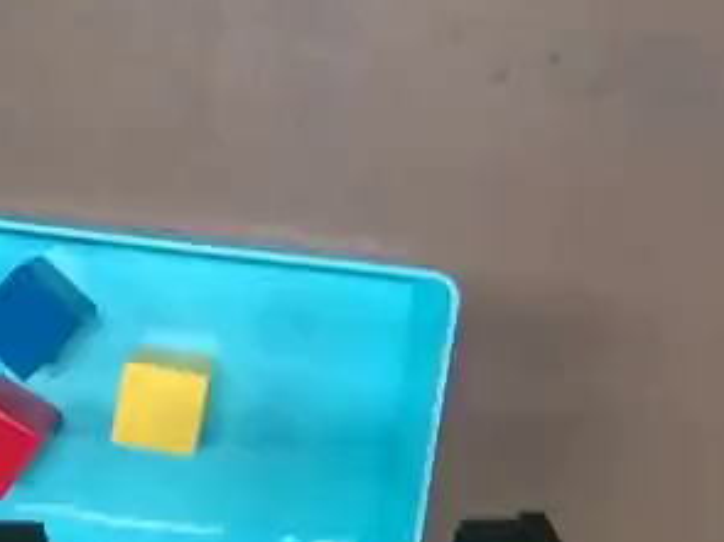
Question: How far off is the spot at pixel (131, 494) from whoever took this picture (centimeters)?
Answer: I'd say 60.5 centimeters.

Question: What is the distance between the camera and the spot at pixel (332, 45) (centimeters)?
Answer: 56.9 centimeters.

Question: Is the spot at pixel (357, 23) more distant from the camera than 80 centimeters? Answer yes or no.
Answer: no

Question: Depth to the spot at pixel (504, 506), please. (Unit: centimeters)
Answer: Somewhere near 62.4 centimeters.

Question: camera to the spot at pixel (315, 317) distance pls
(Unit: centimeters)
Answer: Close to 59.4 centimeters.

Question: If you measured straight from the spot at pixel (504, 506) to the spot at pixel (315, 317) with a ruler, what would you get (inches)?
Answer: It comes to 6.9 inches.

